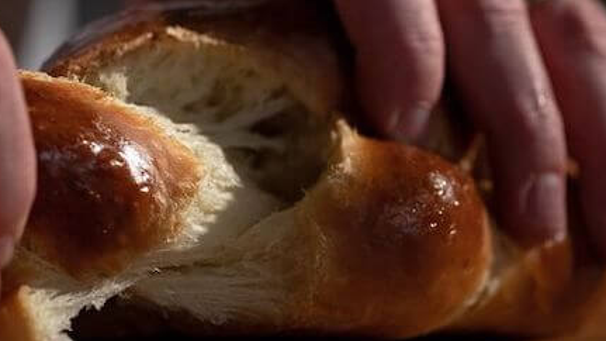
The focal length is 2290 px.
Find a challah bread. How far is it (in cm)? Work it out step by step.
Pixel: (250, 200)
Edge pixels: (40, 162), (601, 272)
Span in the image = √((601 − 40)² + (272 − 162)²) = 572 px
True span ≈ 17.0 cm
Depth = focal length × true span / span in the image = 2290 × 17.0 / 572 = 68.1 cm
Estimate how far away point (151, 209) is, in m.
0.642
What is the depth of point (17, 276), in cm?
63.2
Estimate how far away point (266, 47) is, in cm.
71.8
